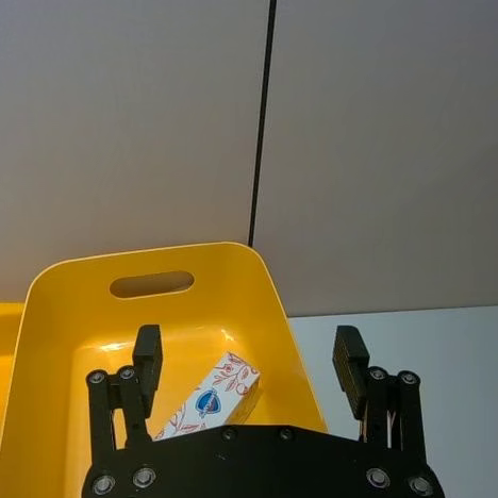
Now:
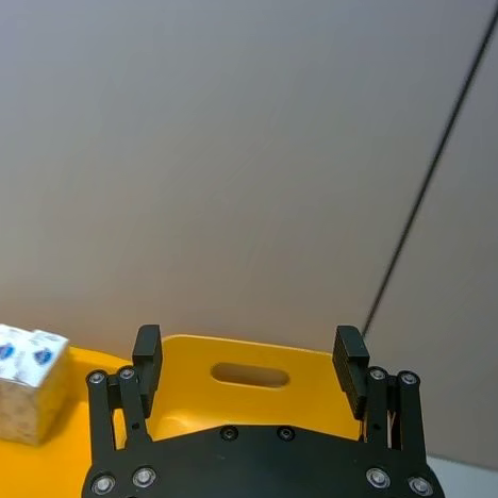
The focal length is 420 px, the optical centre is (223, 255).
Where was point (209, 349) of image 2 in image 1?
[100, 269]
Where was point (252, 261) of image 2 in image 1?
[113, 161]
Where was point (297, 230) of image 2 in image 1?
[149, 113]
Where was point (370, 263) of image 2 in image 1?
[240, 134]
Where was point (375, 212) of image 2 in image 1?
[228, 72]
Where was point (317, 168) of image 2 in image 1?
[147, 29]
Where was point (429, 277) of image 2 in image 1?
[304, 136]
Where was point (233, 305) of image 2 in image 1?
[111, 216]
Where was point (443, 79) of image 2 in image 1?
out of view
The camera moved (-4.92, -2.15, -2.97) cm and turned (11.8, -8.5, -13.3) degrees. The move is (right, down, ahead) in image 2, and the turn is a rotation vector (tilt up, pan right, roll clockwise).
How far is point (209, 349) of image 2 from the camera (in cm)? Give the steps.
Same point in image 1: (100, 269)
Lens distortion: small
Without the rotation = (100, 269) rotated by (-11.8, 8.5, 13.3) degrees = (153, 333)
Shift in x = 153 − 209 = -56 px
Pixels from centre = 153 − 223 = -70 px
Depth = (focal length × move right − pixels from centre × move ahead) / shift = (420 × (-4.92) − (-70) × (-2.97)) / (-56) = (-2066.4 − 207.9) / (-56) = -2274.3 / (-56) = 40.6 cm
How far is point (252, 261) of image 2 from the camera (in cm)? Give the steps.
Same point in image 1: (113, 161)
Lens distortion: small
Without the rotation = (113, 161) rotated by (-11.8, 8.5, 13.3) degrees = (193, 235)
Shift in x = 193 − 252 = -59 px
Pixels from centre = 193 − 223 = -30 px
Depth = (focal length × move right − pixels from centre × move ahead) / shift = (420 × (-4.92) − (-30) × (-2.97)) / (-59) = (-2066.4 − 89.1) / (-59) = -2155.5 / (-59) = 36.5 cm
